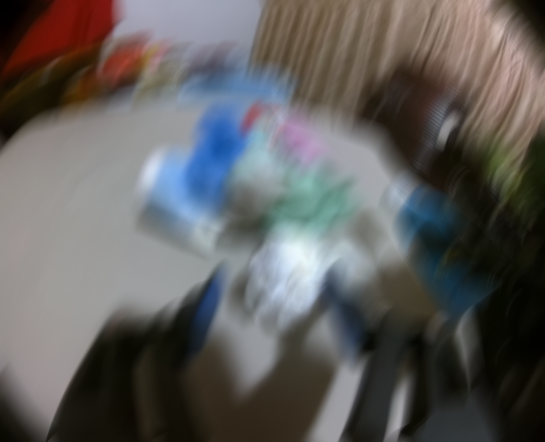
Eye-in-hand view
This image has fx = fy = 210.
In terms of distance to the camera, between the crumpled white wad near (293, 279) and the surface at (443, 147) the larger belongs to the surface at (443, 147).
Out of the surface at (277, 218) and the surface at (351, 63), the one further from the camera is the surface at (351, 63).
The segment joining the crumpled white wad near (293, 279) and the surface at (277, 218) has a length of 5.6 centimeters.
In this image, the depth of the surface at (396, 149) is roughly 101.9 centimeters.
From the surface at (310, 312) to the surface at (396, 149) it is 123.7 centimeters.
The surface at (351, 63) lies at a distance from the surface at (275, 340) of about 221.7 centimeters.
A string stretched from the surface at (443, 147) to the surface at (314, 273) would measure 174.0 centimeters.
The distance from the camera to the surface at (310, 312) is 10.9 centimeters.
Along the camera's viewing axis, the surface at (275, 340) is 12.1 centimeters out.
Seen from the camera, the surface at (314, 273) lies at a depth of 11.0 centimeters.
